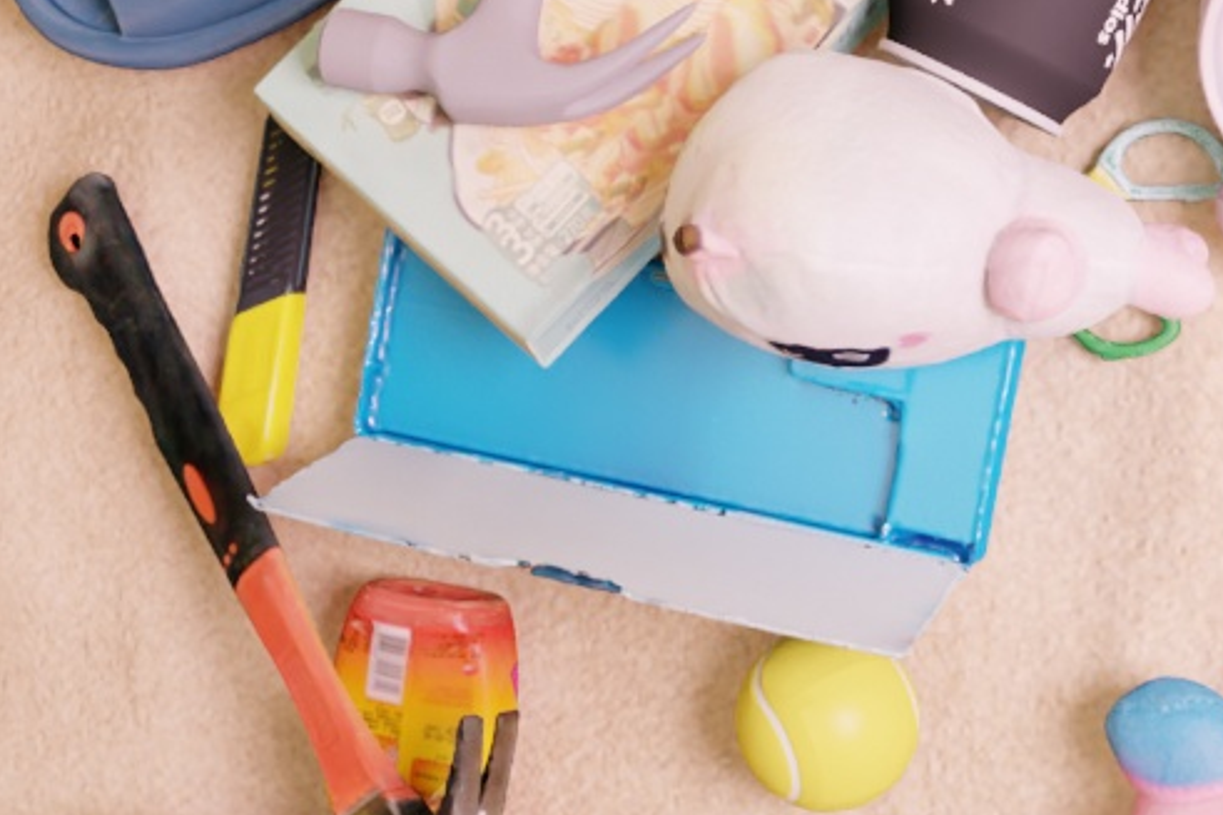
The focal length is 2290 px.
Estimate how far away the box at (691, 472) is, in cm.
80.5
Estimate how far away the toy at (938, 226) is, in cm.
74.6
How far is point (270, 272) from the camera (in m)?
0.891
